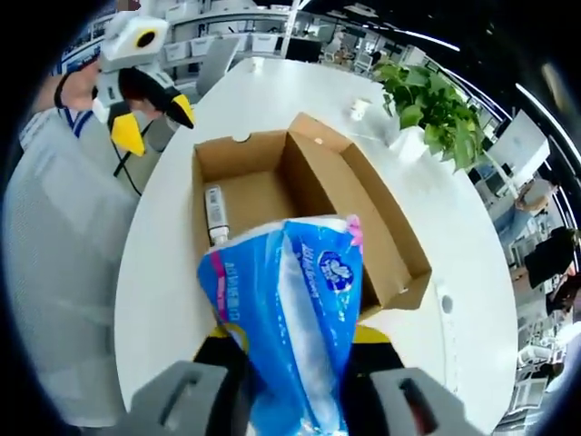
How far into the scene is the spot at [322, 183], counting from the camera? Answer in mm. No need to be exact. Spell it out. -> Two hundred thirty-five millimetres.
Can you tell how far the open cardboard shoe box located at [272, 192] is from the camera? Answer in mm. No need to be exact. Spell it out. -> Three hundred twenty millimetres.
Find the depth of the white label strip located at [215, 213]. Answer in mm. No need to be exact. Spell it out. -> Two hundred forty-eight millimetres.
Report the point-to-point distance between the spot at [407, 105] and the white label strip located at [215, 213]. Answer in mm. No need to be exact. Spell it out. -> Four hundred ninety-nine millimetres.
